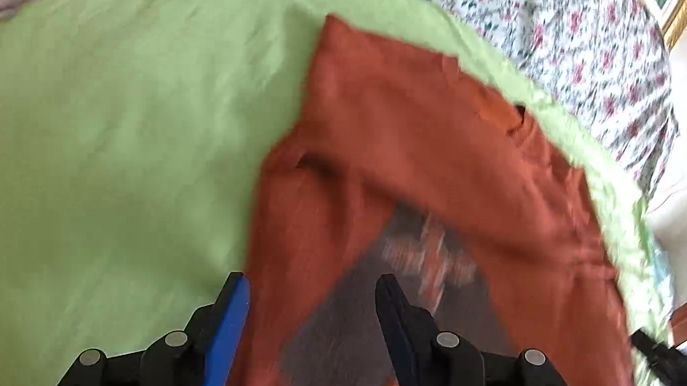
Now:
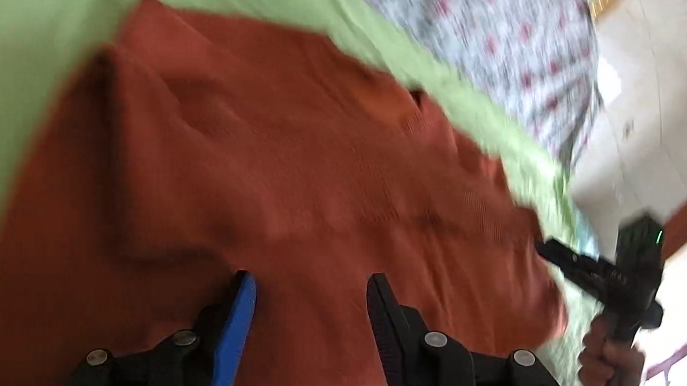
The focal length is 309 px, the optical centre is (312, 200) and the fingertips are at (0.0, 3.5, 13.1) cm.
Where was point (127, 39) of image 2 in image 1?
[322, 45]
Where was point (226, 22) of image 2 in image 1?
[386, 41]
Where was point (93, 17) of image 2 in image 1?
[289, 25]
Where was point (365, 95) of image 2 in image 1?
[481, 105]
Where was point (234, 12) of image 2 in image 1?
[387, 34]
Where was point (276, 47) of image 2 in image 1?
[421, 63]
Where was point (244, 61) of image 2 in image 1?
[400, 71]
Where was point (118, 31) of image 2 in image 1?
[313, 38]
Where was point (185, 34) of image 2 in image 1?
[362, 45]
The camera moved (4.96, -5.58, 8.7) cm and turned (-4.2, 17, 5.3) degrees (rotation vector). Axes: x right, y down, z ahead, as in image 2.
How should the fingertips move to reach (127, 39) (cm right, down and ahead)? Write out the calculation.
Same point in image 1: (322, 45)
Lens distortion: too large to triangulate
Depth ≈ 15.6 cm
Right of the camera ≈ -12.1 cm
Down from the camera ≈ -10.6 cm
Offset = (right, down, depth) - fingertips = (-12.1, -10.6, 15.6) - (0.0, 3.5, 13.1) = (-12.1, -14.1, 2.5) cm
Would closing now pinch that exact spot? no
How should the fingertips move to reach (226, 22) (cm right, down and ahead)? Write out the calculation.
Same point in image 1: (386, 41)
Lens distortion: too large to triangulate
Depth ≈ 22.6 cm
Right of the camera ≈ -7.4 cm
Down from the camera ≈ -15.3 cm
Offset = (right, down, depth) - fingertips = (-7.4, -15.3, 22.6) - (0.0, 3.5, 13.1) = (-7.4, -18.8, 9.5) cm
Would closing now pinch that exact spot? no
